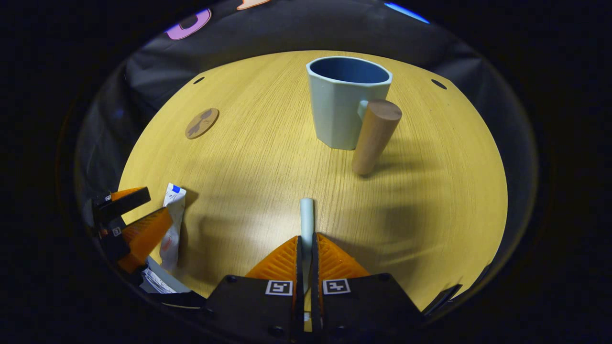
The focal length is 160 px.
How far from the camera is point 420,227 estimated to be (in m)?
0.134

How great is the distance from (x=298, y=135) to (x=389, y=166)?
12.7 cm

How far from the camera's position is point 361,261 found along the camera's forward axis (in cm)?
13.1

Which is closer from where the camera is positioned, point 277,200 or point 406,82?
point 277,200

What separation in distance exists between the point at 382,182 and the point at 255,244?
0.546 ft

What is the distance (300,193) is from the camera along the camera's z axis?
0.168 m

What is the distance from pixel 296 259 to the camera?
0.315ft

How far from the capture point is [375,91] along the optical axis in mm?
93

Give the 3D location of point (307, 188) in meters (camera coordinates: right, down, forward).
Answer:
(0.002, 0.015, 0.169)

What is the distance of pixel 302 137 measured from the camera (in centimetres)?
19.7

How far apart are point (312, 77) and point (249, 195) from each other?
15.7 cm

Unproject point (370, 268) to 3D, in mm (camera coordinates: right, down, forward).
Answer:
(70, 114, 125)

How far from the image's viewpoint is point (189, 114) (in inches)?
10.62

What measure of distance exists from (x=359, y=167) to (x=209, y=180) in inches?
7.73

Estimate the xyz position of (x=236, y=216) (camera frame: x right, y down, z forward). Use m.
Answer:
(-0.083, 0.055, 0.165)

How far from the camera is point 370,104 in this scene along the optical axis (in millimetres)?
77

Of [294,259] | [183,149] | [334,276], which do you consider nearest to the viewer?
[334,276]

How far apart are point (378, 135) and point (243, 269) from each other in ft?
0.672

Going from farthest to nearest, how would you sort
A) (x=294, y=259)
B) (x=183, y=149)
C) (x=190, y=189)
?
(x=183, y=149), (x=190, y=189), (x=294, y=259)

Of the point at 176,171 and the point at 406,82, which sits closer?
the point at 176,171

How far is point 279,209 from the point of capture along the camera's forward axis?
6.45 inches

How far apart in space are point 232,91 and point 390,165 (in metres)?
0.363

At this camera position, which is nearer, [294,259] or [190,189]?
[294,259]
